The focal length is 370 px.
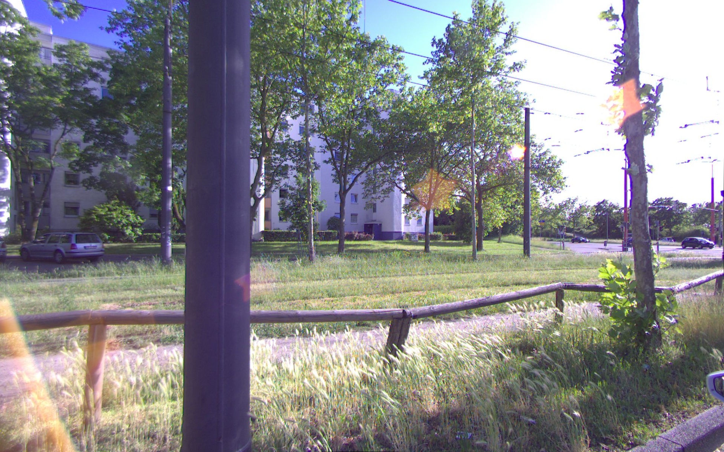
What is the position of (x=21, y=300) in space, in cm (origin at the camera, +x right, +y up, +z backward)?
(-599, -120, -648)

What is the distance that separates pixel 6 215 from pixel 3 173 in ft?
10.5

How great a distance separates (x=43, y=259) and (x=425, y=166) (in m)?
29.3

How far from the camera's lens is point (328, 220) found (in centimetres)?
4803

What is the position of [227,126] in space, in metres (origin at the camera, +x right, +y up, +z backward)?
(-0.69, 0.50, -1.87)

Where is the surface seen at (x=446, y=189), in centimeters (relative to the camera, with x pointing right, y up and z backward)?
(777, 360, -3543)

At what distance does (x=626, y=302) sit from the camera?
4.36 meters

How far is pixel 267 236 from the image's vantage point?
133 ft

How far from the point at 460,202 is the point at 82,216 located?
4129cm

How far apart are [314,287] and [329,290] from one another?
51 centimetres

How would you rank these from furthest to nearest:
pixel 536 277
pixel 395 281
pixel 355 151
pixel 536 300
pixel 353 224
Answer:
pixel 353 224, pixel 355 151, pixel 536 277, pixel 395 281, pixel 536 300

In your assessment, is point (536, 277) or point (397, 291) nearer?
point (397, 291)

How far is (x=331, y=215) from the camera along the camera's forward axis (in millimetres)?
48735

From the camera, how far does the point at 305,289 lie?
27.4 feet

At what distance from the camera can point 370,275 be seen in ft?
37.7

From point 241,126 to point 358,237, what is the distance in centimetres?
4539

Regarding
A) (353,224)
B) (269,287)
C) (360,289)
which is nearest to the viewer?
(269,287)

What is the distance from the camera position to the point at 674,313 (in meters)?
5.11

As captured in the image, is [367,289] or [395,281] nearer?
[367,289]

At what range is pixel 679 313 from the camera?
4.92 meters

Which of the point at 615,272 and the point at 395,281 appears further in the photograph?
the point at 395,281

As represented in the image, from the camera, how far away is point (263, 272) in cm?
1123

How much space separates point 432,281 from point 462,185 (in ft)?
105
